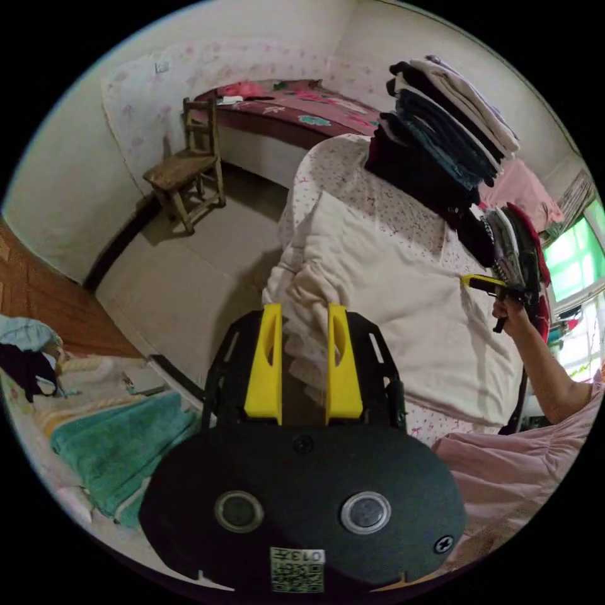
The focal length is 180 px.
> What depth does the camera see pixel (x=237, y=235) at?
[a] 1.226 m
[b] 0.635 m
[a] 1.226 m
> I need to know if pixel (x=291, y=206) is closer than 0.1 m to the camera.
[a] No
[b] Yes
[a] No
